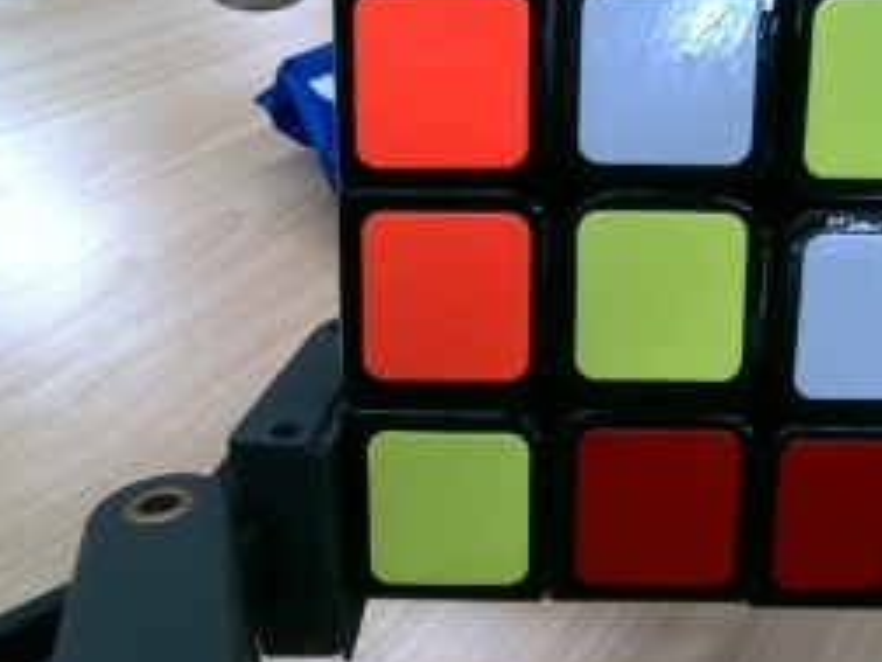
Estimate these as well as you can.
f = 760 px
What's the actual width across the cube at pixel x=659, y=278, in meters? 0.016 m, roughly.
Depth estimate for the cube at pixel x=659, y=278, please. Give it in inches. Depth: 2.8 in.
